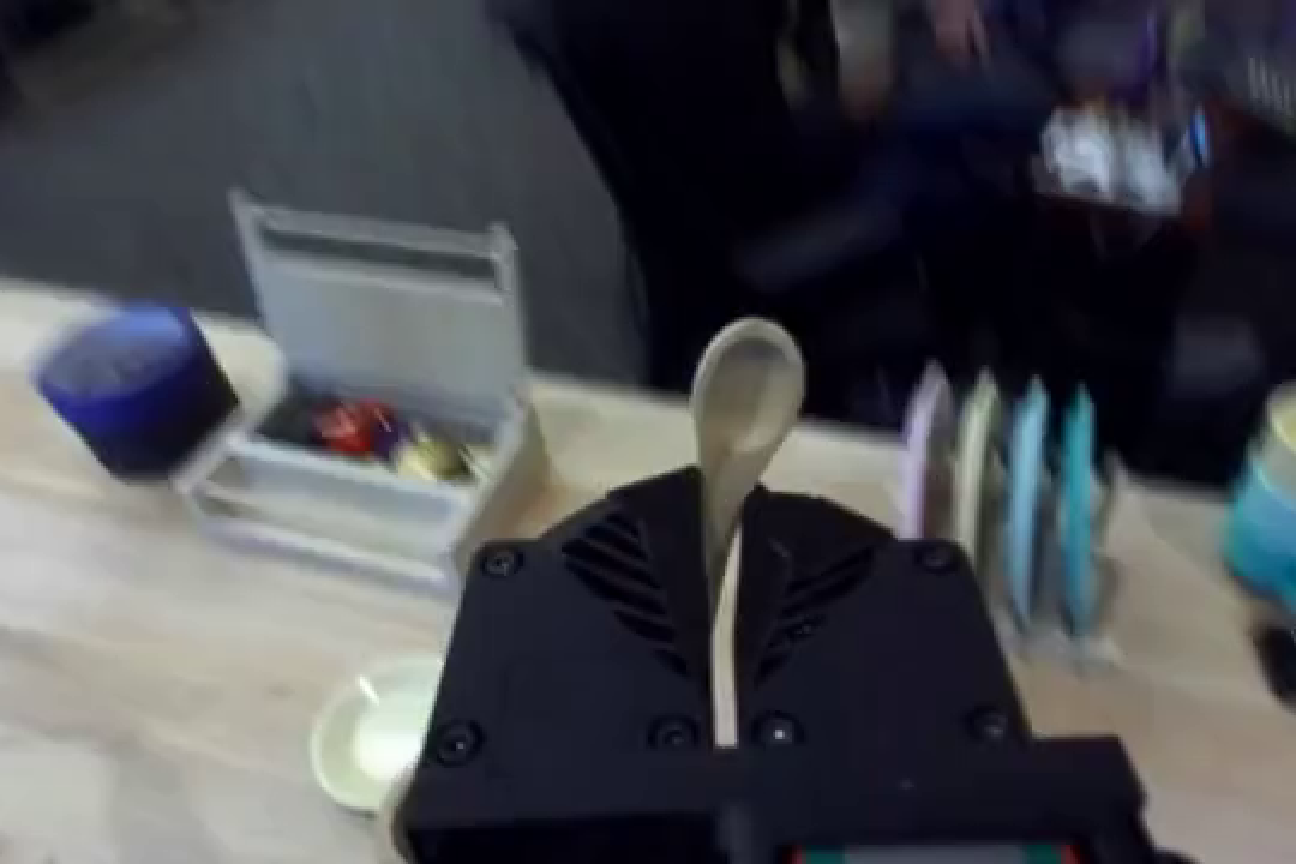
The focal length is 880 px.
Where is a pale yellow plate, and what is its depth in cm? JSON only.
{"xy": [375, 726], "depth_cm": 43.9}
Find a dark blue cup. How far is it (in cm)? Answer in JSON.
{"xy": [138, 382], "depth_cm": 54.4}
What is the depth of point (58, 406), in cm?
54.2
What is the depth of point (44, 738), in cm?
44.9
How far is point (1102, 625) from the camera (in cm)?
45.1
